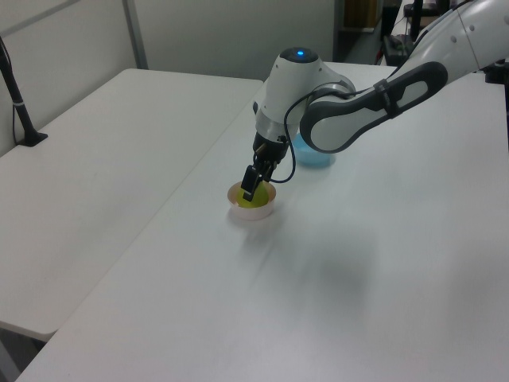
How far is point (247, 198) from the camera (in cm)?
107.0
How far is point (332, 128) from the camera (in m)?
0.838
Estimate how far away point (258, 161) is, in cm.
102.5
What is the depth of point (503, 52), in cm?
78.7
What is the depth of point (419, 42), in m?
0.817
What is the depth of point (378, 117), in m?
0.830
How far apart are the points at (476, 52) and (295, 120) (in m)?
0.337
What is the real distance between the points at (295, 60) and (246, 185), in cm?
29.3
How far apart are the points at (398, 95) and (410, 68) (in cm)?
4.8
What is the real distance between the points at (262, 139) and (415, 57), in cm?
33.5
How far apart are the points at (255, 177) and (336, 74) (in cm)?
26.3
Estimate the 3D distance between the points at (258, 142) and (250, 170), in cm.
6.0
